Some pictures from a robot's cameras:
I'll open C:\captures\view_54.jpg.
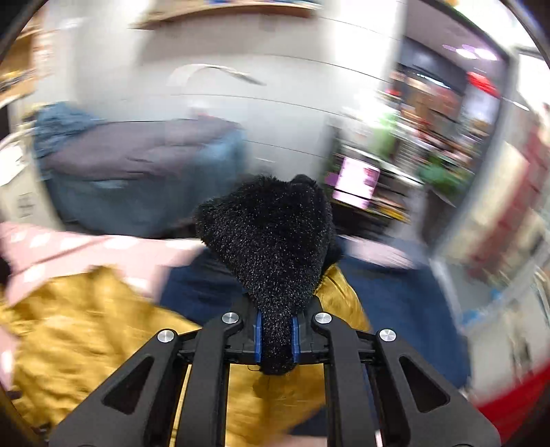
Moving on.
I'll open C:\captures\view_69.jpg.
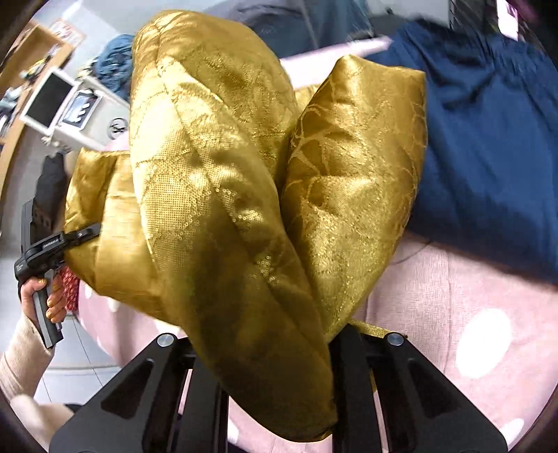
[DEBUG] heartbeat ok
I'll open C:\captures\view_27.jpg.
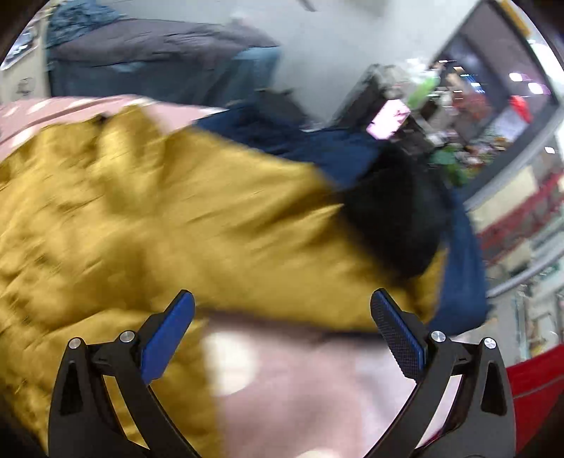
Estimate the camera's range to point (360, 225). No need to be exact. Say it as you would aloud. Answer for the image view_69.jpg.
seventy-three millimetres
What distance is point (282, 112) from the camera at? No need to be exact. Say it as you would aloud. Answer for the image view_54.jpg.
one thousand two hundred thirty millimetres
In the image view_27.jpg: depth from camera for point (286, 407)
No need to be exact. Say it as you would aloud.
one hundred seventy-nine millimetres
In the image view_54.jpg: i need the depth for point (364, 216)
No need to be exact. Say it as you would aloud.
seven hundred ninety-eight millimetres
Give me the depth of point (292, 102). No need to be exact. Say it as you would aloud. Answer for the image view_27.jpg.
one thousand one hundred seventy-two millimetres
